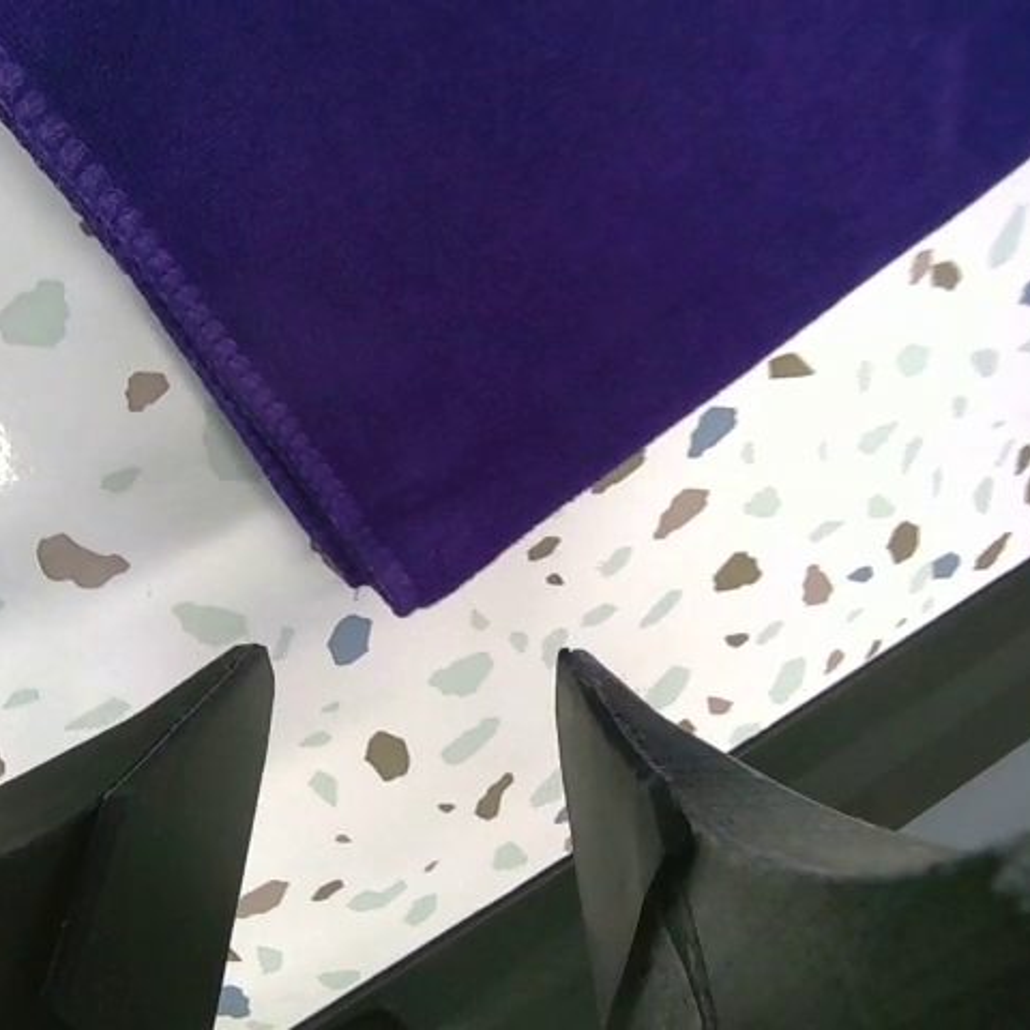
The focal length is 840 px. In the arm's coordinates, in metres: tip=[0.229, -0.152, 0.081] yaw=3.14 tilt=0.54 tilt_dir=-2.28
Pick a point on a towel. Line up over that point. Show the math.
Towel: pixel (458, 245)
Spot straight below the gripper: (326, 524)
Gap right in the picture ≈ 0.033 m
Gap up in the picture ≈ 0.062 m
Picture right, in the arm's axes = (cos(yaw), sin(yaw)) = (cos(3.14), sin(3.14)) = (-1.000, 0.002)
Picture up, in the arm's axes = (-sin(yaw), cos(yaw)) = (-0.002, -1.000)
Move = gap right × picture right + gap up × picture up = 0.033 × (-1.000, 0.002) + 0.062 × (-0.002, -1.000) = (-0.033, -0.062) m
Target = tip + move = (0.229, -0.152) + (-0.033, -0.062) = (0.196, -0.214) m
Length of the move = √((-0.033)² + (-0.062)²) = 0.070 m
Lined up to begin with (within 0.02 m)? 0.070 ≥ 0.02, so no
